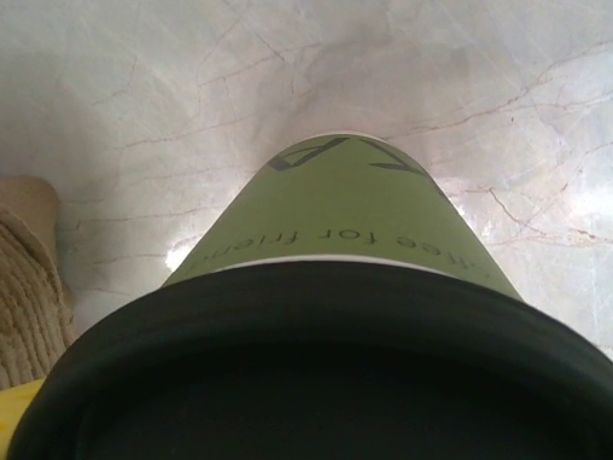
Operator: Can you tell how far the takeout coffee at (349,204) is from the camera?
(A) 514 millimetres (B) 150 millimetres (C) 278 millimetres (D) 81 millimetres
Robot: (D)
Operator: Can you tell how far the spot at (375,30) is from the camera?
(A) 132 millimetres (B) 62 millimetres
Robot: (A)
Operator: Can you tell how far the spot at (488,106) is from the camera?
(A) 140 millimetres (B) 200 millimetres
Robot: (A)
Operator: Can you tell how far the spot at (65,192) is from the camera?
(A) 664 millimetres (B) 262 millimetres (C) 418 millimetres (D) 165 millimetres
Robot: (D)
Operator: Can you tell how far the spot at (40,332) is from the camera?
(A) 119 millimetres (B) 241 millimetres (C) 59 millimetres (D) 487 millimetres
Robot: (A)
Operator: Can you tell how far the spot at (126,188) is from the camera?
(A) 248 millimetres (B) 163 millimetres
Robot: (B)
